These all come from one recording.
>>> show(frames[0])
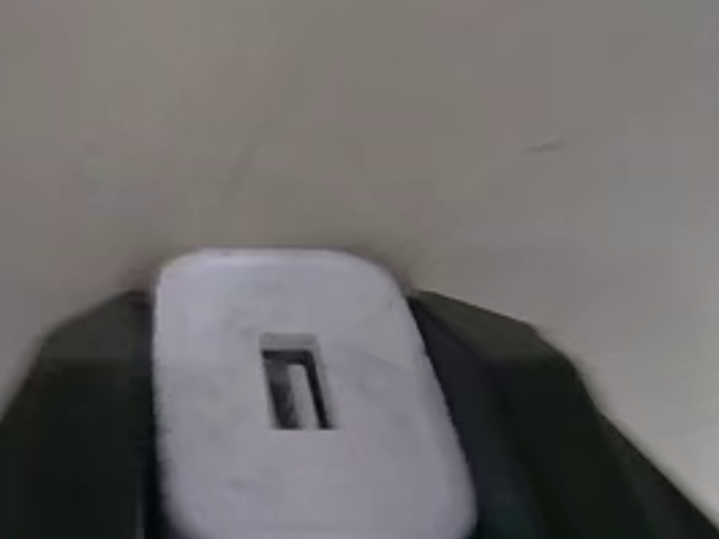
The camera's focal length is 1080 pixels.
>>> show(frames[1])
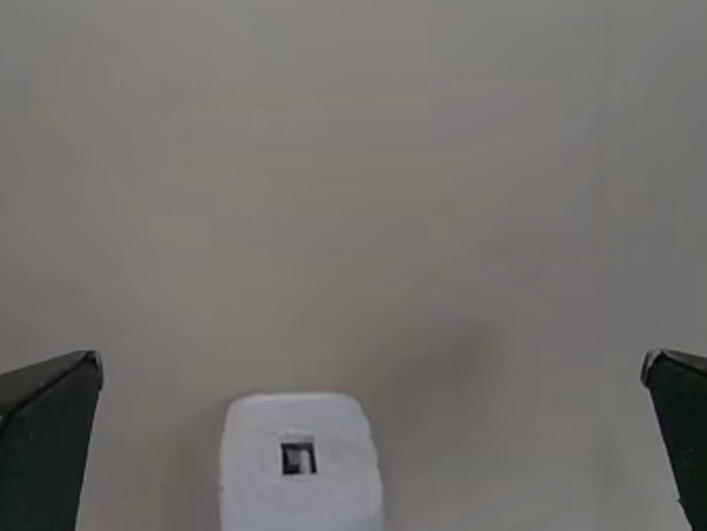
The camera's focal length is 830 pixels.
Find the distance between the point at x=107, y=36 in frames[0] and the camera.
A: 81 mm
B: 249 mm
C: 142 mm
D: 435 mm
A
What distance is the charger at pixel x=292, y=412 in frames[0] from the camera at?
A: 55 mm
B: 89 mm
B
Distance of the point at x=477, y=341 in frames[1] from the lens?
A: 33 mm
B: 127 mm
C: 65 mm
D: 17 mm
B
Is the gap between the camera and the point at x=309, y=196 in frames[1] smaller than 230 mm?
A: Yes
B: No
A
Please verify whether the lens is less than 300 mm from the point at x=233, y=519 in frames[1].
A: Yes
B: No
A
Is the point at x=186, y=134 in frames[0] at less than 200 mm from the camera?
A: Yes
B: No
A
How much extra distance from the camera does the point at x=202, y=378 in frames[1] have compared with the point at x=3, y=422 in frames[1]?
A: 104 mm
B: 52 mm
B
